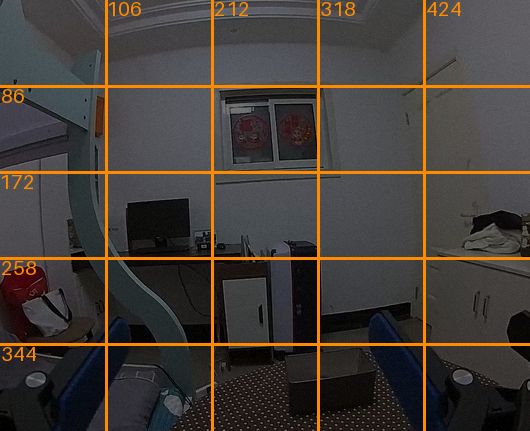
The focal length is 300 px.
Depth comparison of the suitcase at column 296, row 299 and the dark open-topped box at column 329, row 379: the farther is the suitcase.
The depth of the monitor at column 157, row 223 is 224 centimetres.
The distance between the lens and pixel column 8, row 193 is 136 centimetres.
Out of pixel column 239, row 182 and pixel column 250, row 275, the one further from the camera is pixel column 239, row 182.
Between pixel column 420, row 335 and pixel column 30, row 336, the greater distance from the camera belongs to pixel column 420, row 335.
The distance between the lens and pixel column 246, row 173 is 243 centimetres.
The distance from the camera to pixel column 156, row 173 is 235 centimetres.
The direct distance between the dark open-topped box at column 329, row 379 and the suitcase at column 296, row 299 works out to 152 centimetres.
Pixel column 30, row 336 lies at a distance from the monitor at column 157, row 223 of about 129 centimetres.
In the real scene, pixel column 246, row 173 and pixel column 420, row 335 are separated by 193 centimetres, point to point.
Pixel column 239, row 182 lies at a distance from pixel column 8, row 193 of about 172 centimetres.
